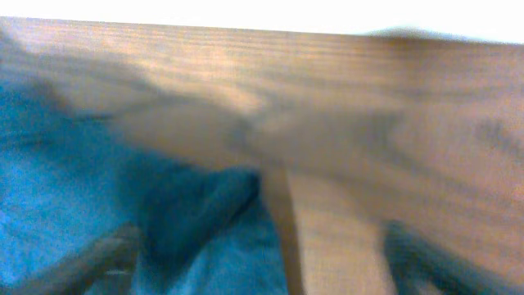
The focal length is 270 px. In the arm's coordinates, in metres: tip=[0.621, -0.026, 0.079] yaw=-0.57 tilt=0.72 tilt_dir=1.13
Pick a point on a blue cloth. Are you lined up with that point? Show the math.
Blue cloth: pixel (84, 183)
Where the gripper would land if it went straight down: (273, 235)
Error right in the image ≈ -0.141 m
Error up in the image ≈ 0.033 m
Image right, in the arm's axes = (cos(yaw), sin(yaw)) = (cos(-0.57), sin(-0.57)) = (0.842, -0.540)
Image up, in the arm's axes = (-sin(yaw), cos(yaw)) = (0.540, 0.842)
Move = error right * image right + error up * image up = -0.141 * (0.842, -0.540) + 0.033 * (0.540, 0.842) = (-0.101, 0.104) m
Goal = tip + move = (0.621, -0.026) + (-0.101, 0.104) = (0.520, 0.078) m
Distance to move = sqrt((-0.101)^2 + 0.104^2) = 0.145 m
Lined up (within 0.02 m)? 0.145 >= 0.02, so no
